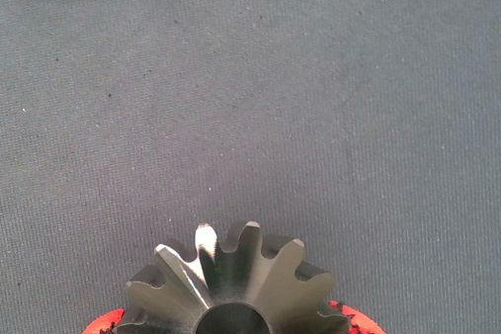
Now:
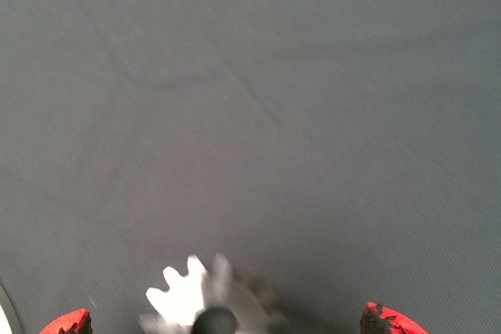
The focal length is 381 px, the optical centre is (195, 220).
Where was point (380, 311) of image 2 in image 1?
on the gripper
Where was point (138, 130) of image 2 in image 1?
out of view
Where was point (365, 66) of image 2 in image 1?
out of view
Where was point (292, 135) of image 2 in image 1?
out of view
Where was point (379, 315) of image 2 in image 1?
on the gripper
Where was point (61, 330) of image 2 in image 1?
on the gripper
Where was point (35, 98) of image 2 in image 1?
out of view
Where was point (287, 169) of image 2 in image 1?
out of view
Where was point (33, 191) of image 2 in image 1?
out of view
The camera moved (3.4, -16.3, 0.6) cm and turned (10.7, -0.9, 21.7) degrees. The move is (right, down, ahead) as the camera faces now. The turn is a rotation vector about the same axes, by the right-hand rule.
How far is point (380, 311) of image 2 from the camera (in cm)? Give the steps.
In image 1: it moves with the camera, so can't triangulate
Estimated depth: about 9.2 cm
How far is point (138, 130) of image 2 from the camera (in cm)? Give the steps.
In image 1: out of view, so can't triangulate
Estimated depth: about 14.0 cm
